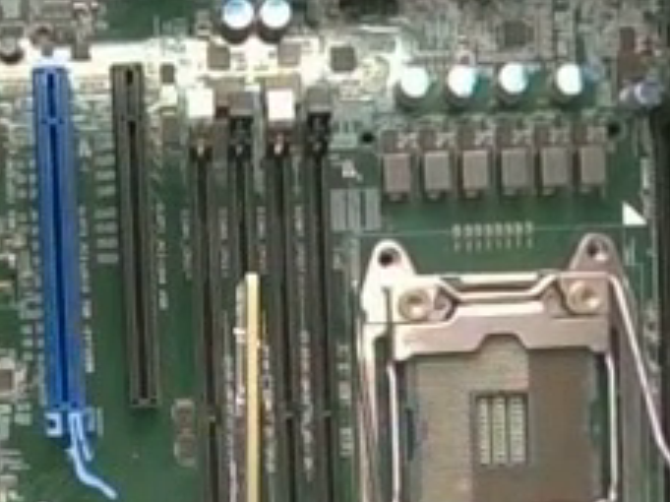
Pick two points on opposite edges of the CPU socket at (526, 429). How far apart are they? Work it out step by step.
True span ≈ 7.8 cm
Edge pixels: (358, 435), (644, 426)
Apparent span = √((644 - 358)² + (435 - 426)²) = 286 px
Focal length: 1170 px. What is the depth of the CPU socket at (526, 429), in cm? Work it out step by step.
Depth = focal length × true span / apparent span = 1170 × 7.8 / 286 = 31.9 cm
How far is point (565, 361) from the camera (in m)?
0.312
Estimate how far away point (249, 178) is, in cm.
31.0
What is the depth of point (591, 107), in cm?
31.3
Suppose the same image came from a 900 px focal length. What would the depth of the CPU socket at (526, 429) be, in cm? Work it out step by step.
Depth = focal length × true span / apparent span = 900 × 7.8 / 286 = 24.5 cm
